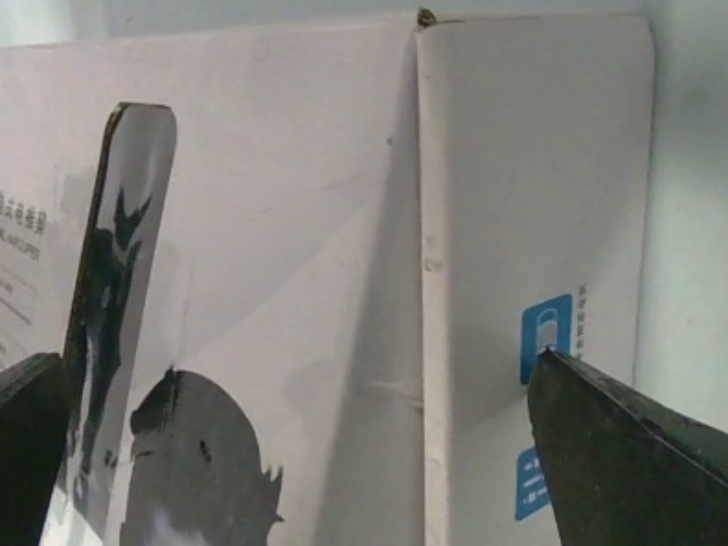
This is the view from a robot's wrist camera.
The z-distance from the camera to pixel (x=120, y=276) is 19.2 cm.
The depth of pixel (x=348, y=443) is 13.4 cm.
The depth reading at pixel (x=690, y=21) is 15.5 cm.
